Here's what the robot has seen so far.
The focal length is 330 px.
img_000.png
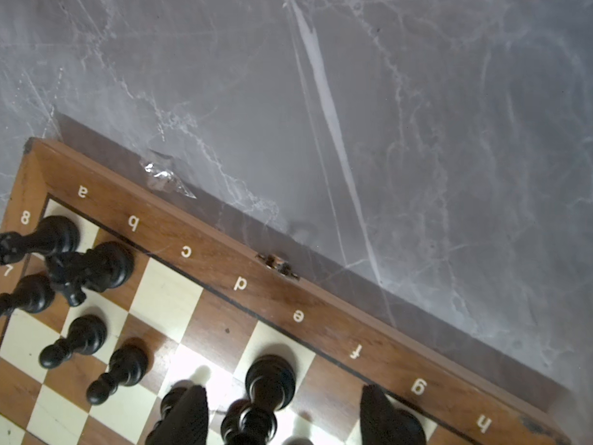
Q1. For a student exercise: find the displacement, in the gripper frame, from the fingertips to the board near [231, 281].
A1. Left by 0.019 metres, up by 0.007 metres and forward by 0.045 metres.

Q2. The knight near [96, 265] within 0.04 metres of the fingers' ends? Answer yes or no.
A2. No.

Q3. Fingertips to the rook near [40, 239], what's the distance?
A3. 0.106 metres.

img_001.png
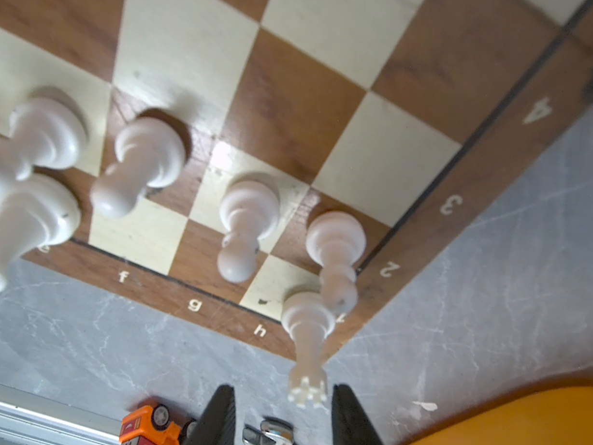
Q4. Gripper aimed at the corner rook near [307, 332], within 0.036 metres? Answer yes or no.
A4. Yes.

